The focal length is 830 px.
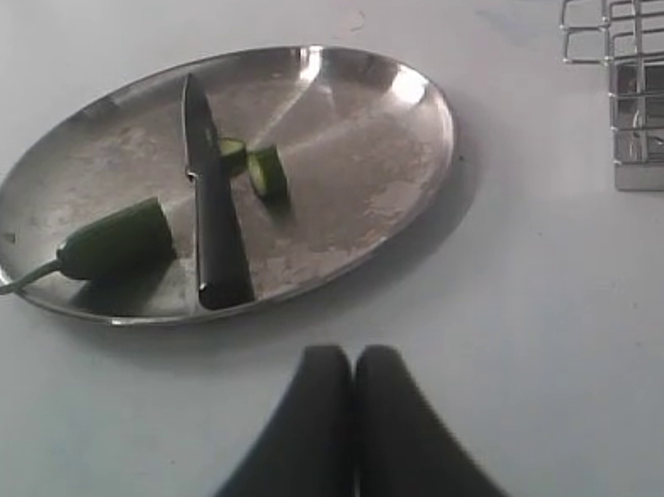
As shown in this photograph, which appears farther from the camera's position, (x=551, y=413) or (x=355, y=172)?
(x=355, y=172)

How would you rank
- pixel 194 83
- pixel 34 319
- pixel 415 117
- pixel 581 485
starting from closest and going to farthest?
1. pixel 581 485
2. pixel 34 319
3. pixel 415 117
4. pixel 194 83

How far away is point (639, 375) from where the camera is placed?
1.054 feet

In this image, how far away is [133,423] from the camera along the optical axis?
0.346m

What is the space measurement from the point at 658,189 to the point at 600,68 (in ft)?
0.423

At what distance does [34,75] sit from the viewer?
646mm

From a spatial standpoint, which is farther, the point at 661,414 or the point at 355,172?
the point at 355,172

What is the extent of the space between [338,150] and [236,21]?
23.8 centimetres

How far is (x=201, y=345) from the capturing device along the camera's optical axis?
0.374m

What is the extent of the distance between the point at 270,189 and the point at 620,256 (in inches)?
7.11

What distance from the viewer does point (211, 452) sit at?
32.8cm

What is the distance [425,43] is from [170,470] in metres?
0.360

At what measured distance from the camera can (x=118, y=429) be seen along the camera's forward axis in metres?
0.346

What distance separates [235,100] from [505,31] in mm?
192

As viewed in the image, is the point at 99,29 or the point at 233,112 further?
the point at 99,29

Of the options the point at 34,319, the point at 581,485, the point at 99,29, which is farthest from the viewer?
the point at 99,29

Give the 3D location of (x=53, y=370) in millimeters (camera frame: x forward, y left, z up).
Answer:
(380, 124, -54)

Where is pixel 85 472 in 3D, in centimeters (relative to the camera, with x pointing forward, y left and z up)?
(33.1, 9.5, -8.6)

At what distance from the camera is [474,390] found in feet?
1.080

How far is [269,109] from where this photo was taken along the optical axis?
0.524 metres

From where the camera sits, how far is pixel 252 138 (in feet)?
1.651

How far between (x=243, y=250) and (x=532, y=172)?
15.5 centimetres

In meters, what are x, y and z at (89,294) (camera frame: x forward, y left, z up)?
(0.413, 0.119, -0.022)
